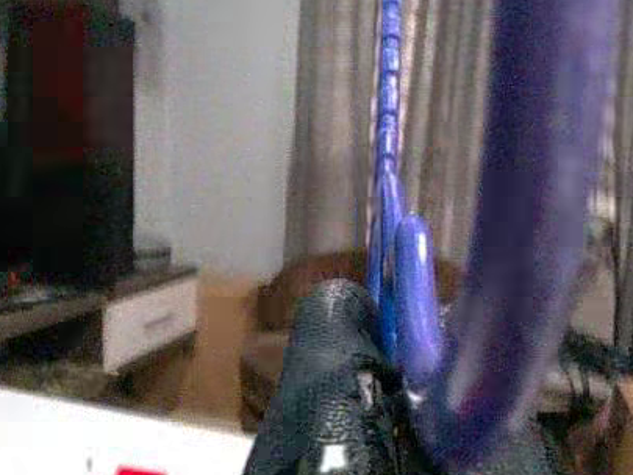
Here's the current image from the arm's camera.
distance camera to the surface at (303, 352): 78 mm.
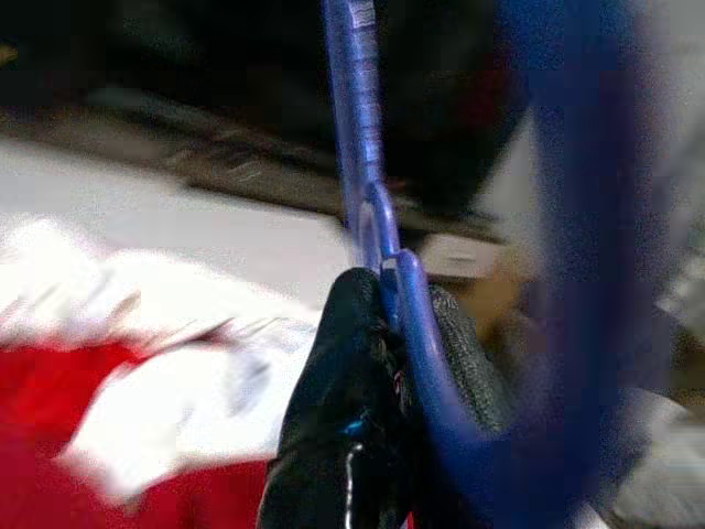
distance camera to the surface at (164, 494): 216 mm.
